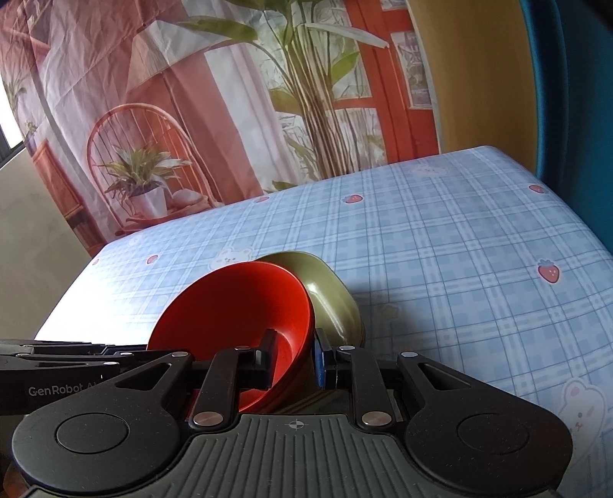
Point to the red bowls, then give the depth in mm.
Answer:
(234, 310), 203 mm

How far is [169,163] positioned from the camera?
62.5cm

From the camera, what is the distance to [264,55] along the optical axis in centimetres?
42.6

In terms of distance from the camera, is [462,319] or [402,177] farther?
[402,177]

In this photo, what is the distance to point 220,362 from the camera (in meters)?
0.09

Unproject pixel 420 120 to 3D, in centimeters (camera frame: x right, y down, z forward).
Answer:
(23.2, -26.6, 43.5)

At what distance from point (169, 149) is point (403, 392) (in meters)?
0.69

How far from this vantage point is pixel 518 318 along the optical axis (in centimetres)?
16.9

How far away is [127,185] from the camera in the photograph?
27.39 inches

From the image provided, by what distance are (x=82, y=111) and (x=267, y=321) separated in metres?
0.81

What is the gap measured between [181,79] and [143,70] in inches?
4.18

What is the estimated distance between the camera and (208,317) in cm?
20.0

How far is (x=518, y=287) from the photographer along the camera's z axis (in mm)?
188

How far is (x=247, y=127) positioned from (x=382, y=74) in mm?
289

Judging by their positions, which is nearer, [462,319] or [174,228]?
[462,319]

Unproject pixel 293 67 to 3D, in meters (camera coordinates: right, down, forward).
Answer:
(0.002, -0.364, 0.430)

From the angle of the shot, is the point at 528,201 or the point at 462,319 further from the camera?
the point at 528,201

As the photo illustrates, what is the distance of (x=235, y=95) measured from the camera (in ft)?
1.61
